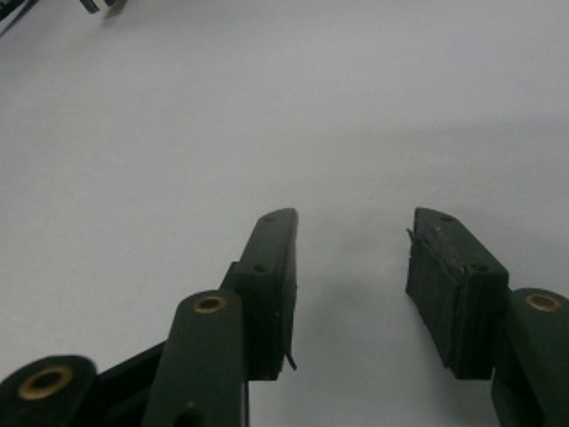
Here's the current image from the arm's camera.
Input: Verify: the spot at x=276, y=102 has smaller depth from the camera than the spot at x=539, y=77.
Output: nope
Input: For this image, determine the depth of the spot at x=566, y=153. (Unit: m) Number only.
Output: 0.110
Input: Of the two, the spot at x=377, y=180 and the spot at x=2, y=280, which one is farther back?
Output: spot at x=2, y=280
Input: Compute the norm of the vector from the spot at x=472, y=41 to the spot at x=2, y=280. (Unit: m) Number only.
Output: 0.219
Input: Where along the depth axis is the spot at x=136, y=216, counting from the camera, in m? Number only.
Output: 0.167
